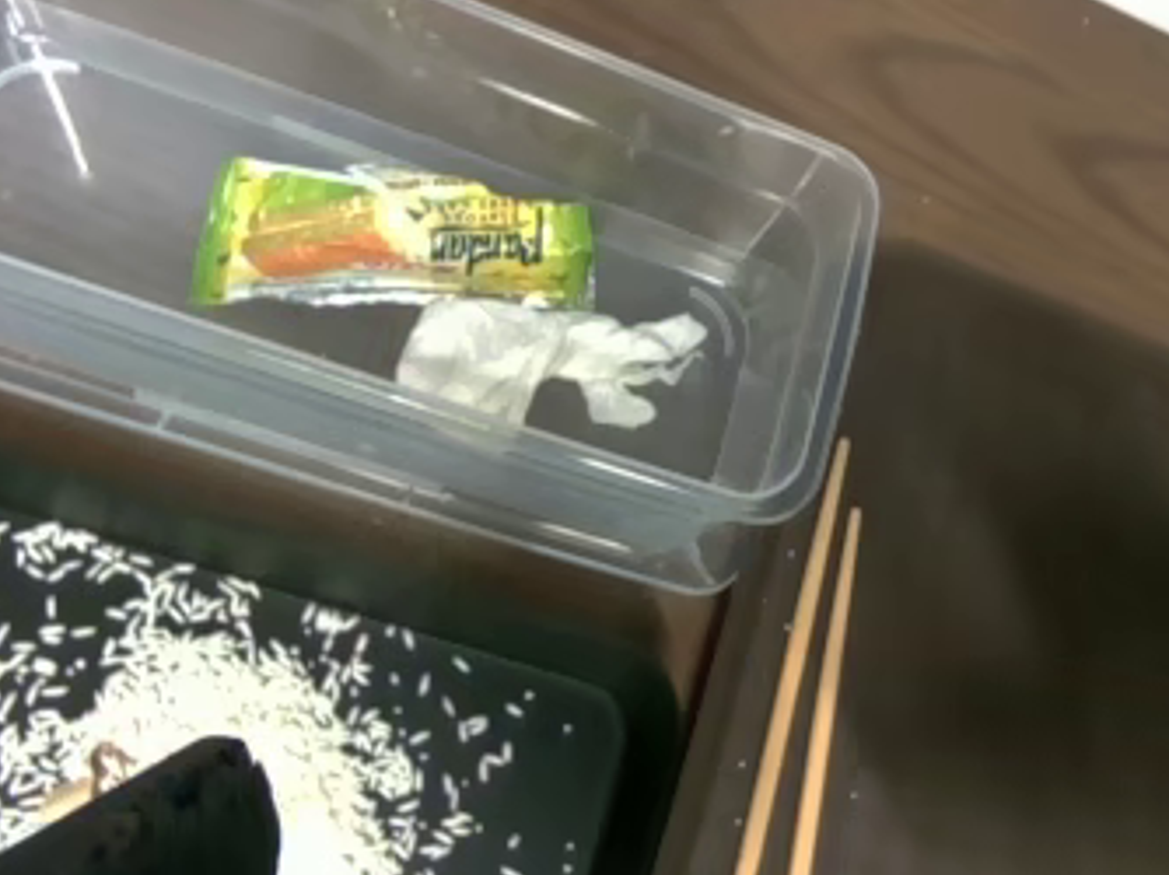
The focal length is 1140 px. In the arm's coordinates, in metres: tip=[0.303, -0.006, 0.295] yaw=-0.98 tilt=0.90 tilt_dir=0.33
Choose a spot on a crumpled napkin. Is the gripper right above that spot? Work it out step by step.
Crumpled napkin: pixel (544, 362)
Where the gripper would land: (450, 845)
Offset right in the image ≈ 0.013 m
Offset up in the image ≈ 0.160 m
Image right, in the arm's axes = (cos(yaw), sin(yaw)) = (cos(-0.98), sin(-0.98)) = (0.557, -0.830)
Image up, in the arm's axes = (-sin(yaw), cos(yaw)) = (0.830, 0.557)
Move = offset right · image right + offset up · image up = 0.013 · (0.557, -0.830) + 0.160 · (0.830, 0.557) = (0.140, 0.078) m
Target = tip + move = (0.303, -0.006) + (0.140, 0.078) = (0.443, 0.072) m
Length of the move = √(0.140² + 0.078²) = 0.160 m
Lined up (within 0.02 m)? 0.160 ≥ 0.02, so no
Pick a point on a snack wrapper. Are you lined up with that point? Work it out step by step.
Snack wrapper: pixel (400, 246)
Where the gripper would land: (450, 845)
Offset right in the image ≈ -0.041 m
Offset up in the image ≈ 0.201 m
Image right, in the arm's axes = (cos(yaw), sin(yaw)) = (cos(-0.98), sin(-0.98)) = (0.557, -0.830)
Image up, in the arm's axes = (-sin(yaw), cos(yaw)) = (0.830, 0.557)
Move = offset right · image right + offset up · image up = -0.041 · (0.557, -0.830) + 0.201 · (0.830, 0.557) = (0.144, 0.146) m
Target = tip + move = (0.303, -0.006) + (0.144, 0.146) = (0.447, 0.140) m
Length of the move = √(0.144² + 0.146²) = 0.205 m
Lined up (within 0.02 m)? 0.205 ≥ 0.02, so no
